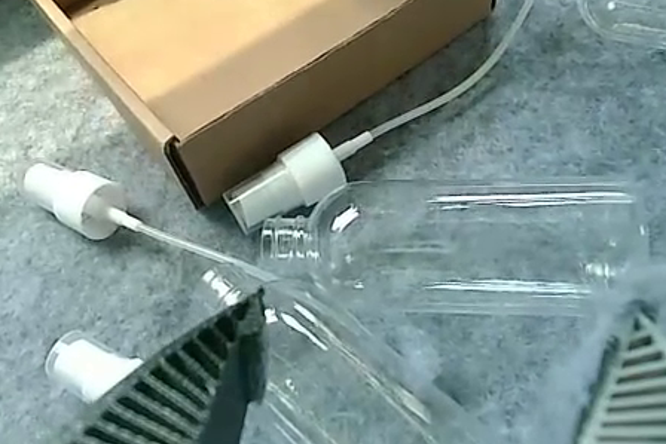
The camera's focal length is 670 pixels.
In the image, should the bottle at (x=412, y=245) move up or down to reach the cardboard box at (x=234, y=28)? Up
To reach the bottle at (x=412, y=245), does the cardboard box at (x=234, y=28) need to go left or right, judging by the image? Right
